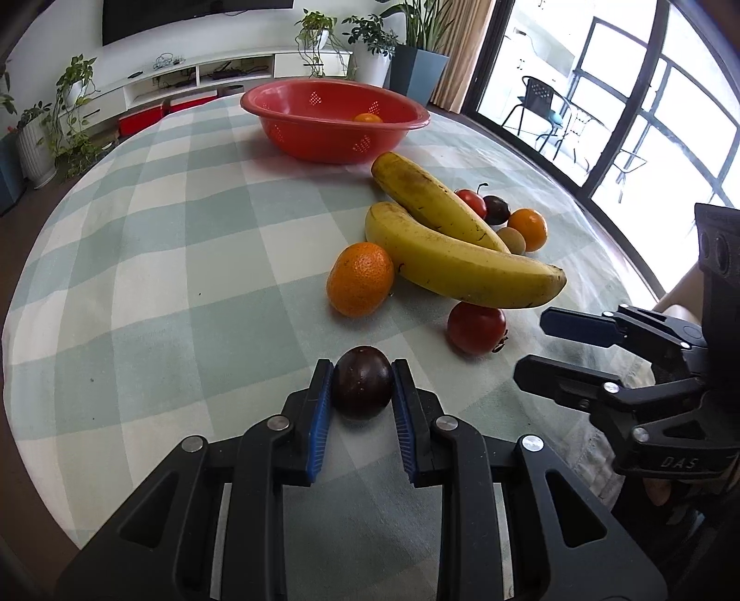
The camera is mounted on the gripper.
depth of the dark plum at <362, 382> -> Estimated at 105 mm.
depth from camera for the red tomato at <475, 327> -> Looks like 155 mm.
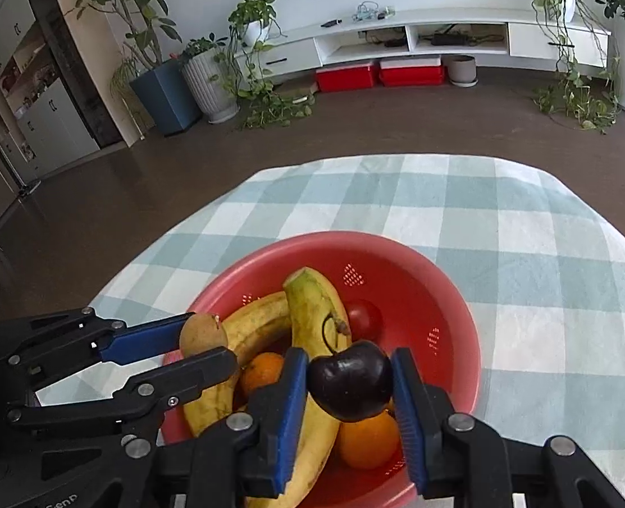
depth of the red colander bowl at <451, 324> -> Estimated at 168 mm.
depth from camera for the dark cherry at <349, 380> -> Looks like 103 mm.
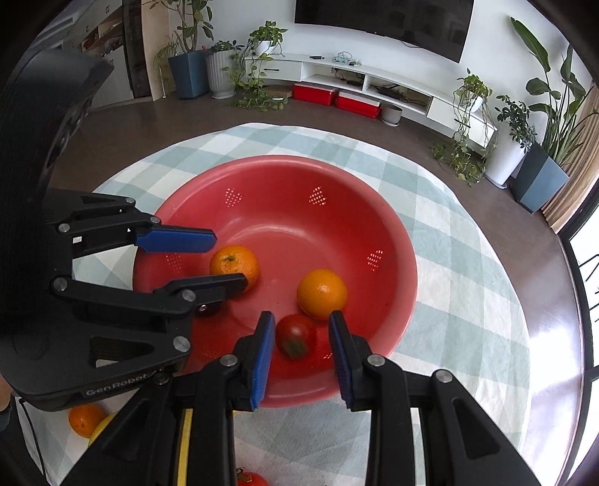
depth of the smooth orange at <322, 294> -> Estimated at 152 mm.
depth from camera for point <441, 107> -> Looks like 1079 mm.
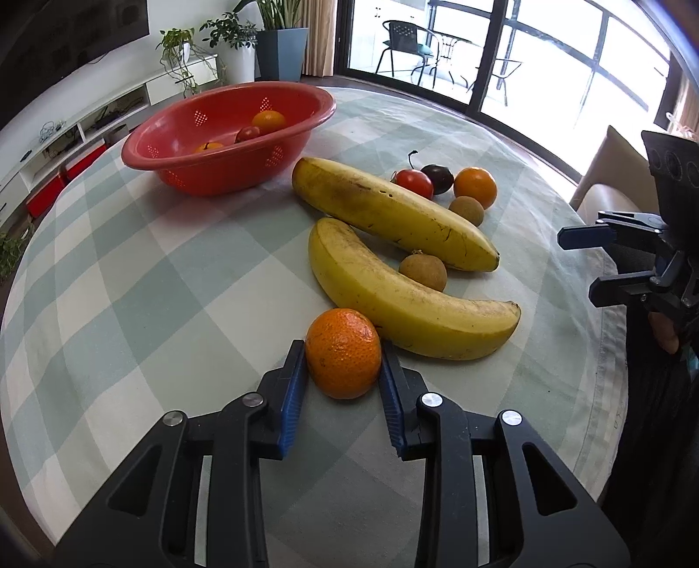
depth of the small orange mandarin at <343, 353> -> Estimated at 101 mm.
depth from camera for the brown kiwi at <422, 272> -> Looks like 153 mm.
